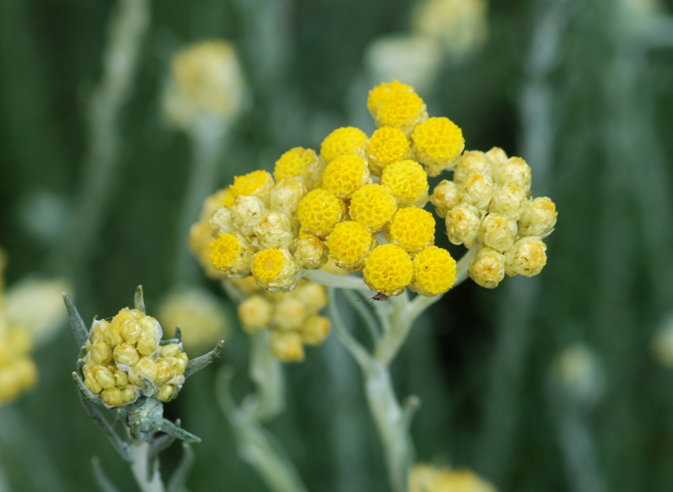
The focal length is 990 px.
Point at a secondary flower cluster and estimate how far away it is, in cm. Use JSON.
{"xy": [132, 360], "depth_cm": 7.8}
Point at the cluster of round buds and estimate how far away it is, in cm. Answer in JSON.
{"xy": [496, 216], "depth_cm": 8.4}
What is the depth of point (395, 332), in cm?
9.0
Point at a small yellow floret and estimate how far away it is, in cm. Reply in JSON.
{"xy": [437, 144], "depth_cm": 8.6}
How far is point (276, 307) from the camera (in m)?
0.098
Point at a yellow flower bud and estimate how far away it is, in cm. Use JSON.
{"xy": [463, 225], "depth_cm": 8.4}
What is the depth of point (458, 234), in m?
0.084
